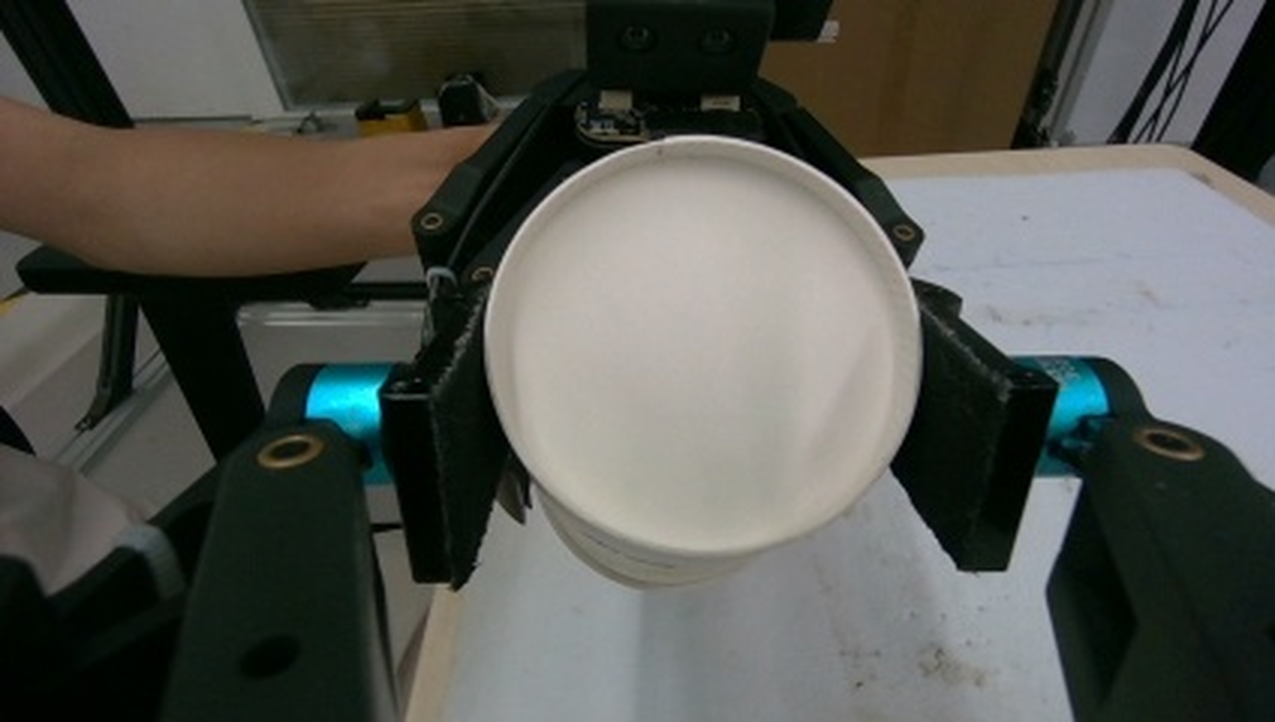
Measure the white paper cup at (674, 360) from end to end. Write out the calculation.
Real size ≈ 6.0 cm
Edges: (513, 438), (895, 254)
Size in the image = √((895 − 513)² + (438 − 254)²) = 424 px
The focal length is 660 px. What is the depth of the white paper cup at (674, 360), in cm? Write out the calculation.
Distance from the camera = focal length × real size / size in the image = 660 × 6.0 / 424 = 9.3 cm
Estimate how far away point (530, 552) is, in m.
0.271
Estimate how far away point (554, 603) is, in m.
0.252
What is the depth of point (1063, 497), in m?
0.278
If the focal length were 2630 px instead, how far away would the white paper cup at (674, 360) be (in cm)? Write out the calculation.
Distance from the camera = focal length × real size / size in the image = 2630 × 6.0 / 424 = 37.2 cm
